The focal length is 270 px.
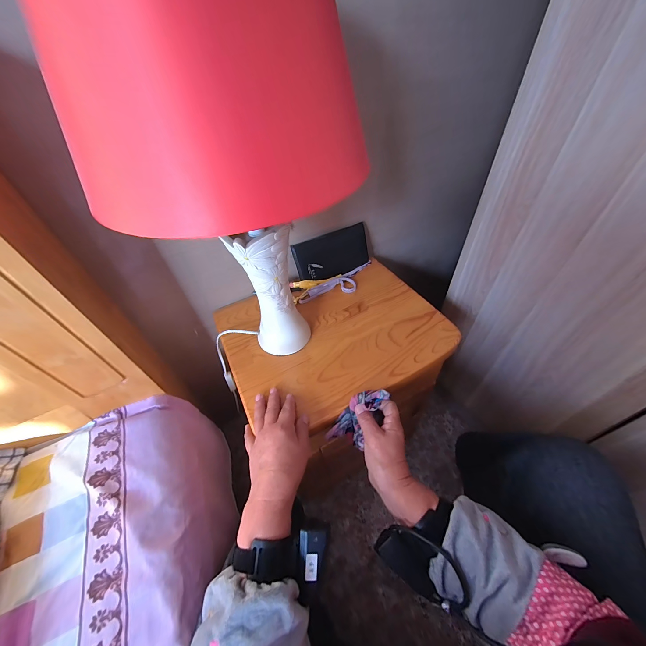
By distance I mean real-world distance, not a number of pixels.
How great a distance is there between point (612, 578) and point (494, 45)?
812 mm

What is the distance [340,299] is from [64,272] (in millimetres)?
454

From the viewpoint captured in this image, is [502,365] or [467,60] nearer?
[467,60]

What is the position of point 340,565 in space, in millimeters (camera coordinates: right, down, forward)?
(44, 606, 683)

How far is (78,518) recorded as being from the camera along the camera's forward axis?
0.400 meters

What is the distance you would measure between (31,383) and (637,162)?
86.4 centimetres

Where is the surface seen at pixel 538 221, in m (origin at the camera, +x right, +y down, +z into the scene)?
(0.357, -0.168, 0.453)

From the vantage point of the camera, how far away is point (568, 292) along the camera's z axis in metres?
0.459

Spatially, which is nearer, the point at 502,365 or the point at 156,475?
the point at 156,475

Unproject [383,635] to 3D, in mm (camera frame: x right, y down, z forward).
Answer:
(135, 694, 607)

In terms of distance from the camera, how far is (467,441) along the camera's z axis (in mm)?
689

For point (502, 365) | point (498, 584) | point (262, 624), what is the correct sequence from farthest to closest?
1. point (502, 365)
2. point (498, 584)
3. point (262, 624)

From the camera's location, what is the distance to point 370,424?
402mm

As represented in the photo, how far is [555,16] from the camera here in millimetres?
332

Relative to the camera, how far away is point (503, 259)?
530mm

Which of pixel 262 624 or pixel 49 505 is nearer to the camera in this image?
pixel 262 624

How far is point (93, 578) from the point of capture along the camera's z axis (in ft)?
1.180

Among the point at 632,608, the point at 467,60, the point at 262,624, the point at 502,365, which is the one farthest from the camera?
the point at 502,365

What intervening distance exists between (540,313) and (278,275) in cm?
49.0

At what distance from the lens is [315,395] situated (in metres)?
0.454

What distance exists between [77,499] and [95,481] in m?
0.028

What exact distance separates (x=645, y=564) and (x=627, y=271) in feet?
1.207

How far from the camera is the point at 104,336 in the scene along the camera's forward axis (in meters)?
0.415
